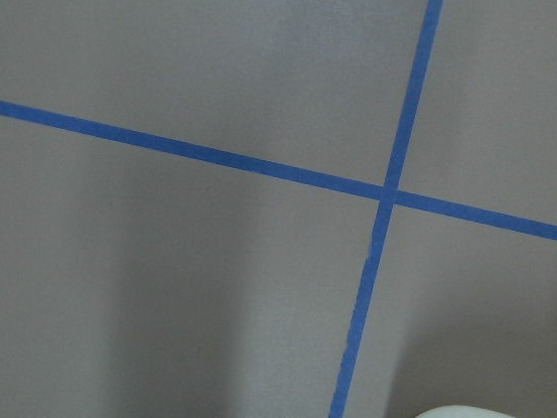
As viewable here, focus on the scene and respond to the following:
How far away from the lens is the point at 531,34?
1.050ft

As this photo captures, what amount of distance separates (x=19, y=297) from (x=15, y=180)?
0.271 feet

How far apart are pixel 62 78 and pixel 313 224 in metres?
0.20

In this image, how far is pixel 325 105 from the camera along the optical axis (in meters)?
0.32

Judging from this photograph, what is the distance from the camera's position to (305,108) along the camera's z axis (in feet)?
1.06

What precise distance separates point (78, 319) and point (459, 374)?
27.2 cm

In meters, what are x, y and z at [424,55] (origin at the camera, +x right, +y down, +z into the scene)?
(0.100, -0.105, 0.321)

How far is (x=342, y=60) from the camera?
321mm

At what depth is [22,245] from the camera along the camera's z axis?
0.33 meters

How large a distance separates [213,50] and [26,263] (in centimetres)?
19.8

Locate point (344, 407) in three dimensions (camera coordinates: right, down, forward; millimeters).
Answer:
(47, 141, 328)

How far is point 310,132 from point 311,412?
19.7cm

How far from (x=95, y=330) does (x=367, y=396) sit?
7.79 inches

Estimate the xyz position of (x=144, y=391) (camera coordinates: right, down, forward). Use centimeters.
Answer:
(-9.5, 13.0, 32.9)

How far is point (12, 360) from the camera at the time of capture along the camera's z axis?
1.080 ft

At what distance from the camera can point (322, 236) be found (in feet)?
1.07

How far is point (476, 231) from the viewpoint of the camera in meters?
0.32

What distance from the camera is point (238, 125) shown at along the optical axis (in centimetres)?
32.3
